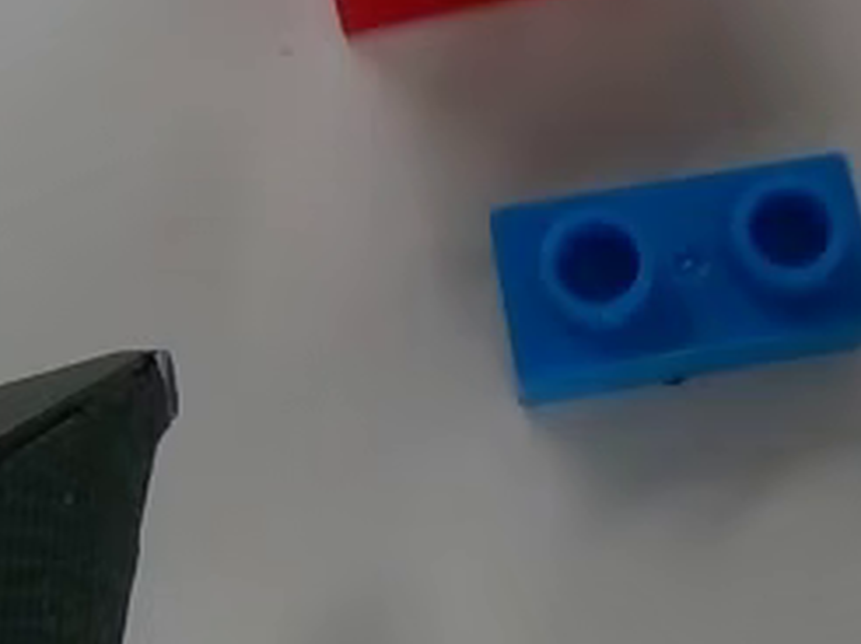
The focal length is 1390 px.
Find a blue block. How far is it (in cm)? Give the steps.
Position in the image: (659, 281)
Edges: (673, 184), (706, 374)
Size in pixels = √((706 − 673)² + (374 − 184)²) = 193 px
Actual size ≈ 1.8 cm
Depth = focal length × actual size / size in pixels = 1390 × 1.8 / 193 = 13.0 cm
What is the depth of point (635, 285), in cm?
12.6
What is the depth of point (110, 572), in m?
0.092
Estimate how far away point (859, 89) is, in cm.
14.5
